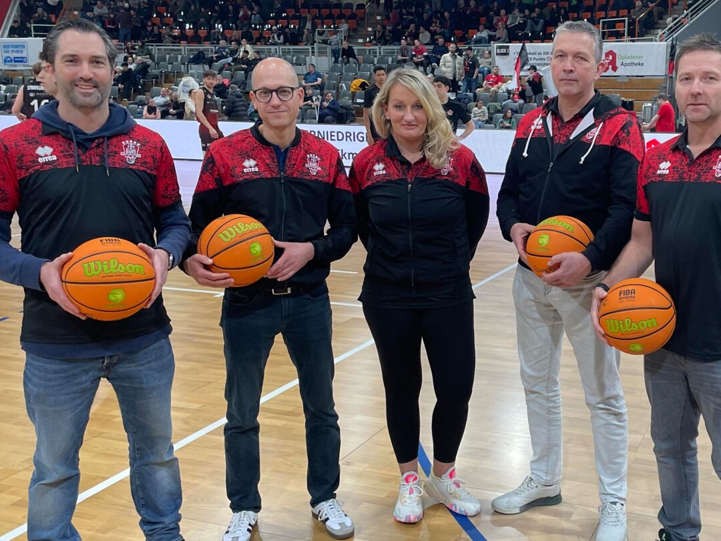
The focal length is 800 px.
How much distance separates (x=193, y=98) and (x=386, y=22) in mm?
12255

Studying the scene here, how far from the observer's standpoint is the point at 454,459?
3.31 meters

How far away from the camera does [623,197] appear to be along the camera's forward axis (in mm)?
2843

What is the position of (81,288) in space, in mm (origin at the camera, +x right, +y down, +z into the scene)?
(-784, 52, 2294)

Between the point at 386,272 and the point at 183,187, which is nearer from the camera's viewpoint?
the point at 386,272

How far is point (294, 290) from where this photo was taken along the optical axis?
2955 millimetres

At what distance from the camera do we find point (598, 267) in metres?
2.84

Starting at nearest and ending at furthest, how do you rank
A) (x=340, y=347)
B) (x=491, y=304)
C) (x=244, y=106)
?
(x=340, y=347) < (x=491, y=304) < (x=244, y=106)

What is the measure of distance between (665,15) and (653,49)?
3875 mm

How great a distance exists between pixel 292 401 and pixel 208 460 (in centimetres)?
82

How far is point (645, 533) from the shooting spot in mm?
3098

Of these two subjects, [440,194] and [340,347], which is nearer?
[440,194]

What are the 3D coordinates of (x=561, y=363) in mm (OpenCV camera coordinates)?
(1322, 612, 5206)

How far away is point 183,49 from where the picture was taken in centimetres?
2339

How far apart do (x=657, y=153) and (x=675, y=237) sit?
0.29m

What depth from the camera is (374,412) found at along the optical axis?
4424 mm

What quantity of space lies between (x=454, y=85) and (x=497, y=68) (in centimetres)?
107

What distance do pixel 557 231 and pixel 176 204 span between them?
1312 mm

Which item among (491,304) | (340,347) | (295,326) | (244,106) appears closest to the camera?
(295,326)

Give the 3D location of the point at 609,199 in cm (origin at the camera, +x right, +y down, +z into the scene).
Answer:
(93, -26, 294)

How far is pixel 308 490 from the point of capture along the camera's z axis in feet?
11.1

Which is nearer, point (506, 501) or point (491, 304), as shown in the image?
point (506, 501)

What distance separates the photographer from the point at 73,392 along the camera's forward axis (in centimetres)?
246
